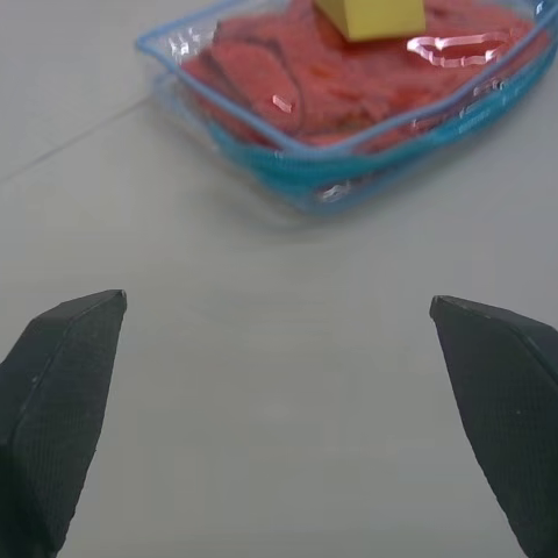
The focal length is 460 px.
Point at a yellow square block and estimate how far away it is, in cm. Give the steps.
Location: (363, 20)
Opposite edges: (333, 20), (424, 20)
Size in the image = 424 - 333 = 91 px
True size: about 5.5 cm
Depth = focal length * true size / size in the image = 460 * 5.5 / 91 = 27.8 cm
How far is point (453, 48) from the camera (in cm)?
26.3
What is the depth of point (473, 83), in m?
0.243
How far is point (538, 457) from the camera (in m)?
0.066
